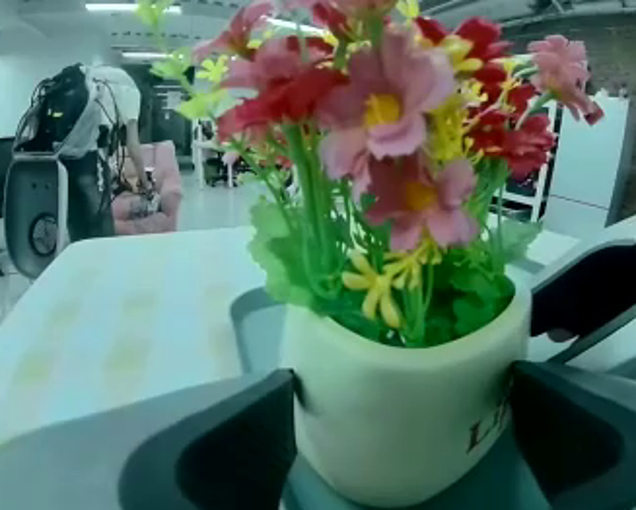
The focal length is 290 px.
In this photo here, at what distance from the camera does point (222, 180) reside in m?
5.22

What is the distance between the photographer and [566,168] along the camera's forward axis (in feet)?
5.36

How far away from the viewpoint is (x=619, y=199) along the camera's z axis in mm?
1489

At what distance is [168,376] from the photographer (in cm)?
17.1

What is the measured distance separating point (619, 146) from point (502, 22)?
209.3 centimetres

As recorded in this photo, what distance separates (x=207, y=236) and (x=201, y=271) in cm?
11.9

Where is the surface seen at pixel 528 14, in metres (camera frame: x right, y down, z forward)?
(1.994, -2.486, 1.889)

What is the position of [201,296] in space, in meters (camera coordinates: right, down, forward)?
(-0.103, 0.037, 0.263)

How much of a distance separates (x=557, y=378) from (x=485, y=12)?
372.3 centimetres

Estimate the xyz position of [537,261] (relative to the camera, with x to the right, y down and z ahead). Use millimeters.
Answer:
(287, 15, 317)

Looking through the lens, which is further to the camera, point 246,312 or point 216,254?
point 216,254

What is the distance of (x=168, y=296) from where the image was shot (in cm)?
26.1

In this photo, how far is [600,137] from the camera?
1.34m

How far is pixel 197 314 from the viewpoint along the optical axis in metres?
0.24

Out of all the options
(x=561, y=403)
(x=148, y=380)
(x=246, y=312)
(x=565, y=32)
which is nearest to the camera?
(x=561, y=403)

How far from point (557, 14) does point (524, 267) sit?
10.687 ft

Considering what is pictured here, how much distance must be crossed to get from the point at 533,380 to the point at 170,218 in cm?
189.4

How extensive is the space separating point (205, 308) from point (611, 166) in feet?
7.94

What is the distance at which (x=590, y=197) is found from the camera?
4.934 feet

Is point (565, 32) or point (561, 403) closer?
point (561, 403)

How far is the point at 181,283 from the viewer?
0.28 metres

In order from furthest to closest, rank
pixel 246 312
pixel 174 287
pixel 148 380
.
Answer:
1. pixel 174 287
2. pixel 246 312
3. pixel 148 380

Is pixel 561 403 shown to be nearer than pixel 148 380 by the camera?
Yes
